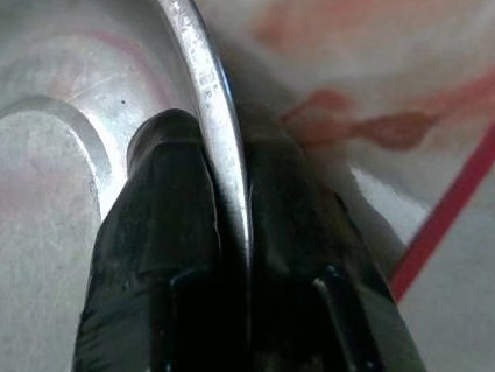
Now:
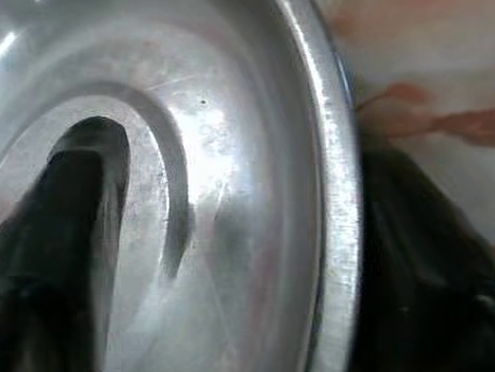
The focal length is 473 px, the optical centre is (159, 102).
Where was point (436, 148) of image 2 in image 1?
[354, 154]
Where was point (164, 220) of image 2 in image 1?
hidden
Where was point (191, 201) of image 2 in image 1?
hidden
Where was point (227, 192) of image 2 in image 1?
hidden
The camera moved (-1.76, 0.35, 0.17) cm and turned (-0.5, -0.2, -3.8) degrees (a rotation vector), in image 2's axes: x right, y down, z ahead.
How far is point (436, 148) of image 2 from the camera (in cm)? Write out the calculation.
In image 1: (354, 154)
Lens distortion: small
With the camera's turn undone = (354, 154) rotated by (0.5, 0.2, 3.8) degrees = (352, 163)
Parallax in x = 352 - 436 = -84 px
Pixels from centre = 352 - 159 = 193 px
Depth = (focal length · move right - pixels from centre · move ahead) / parallax = (473 · (-1.76) - 193 · 0.17) / (-84) = (-832.48 - 32.81) / (-84) = -865.29 / (-84) = 10.3 cm
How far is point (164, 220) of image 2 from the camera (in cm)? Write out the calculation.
In image 1: hidden, so can't triangulate
Estimated depth ≈ 12.9 cm
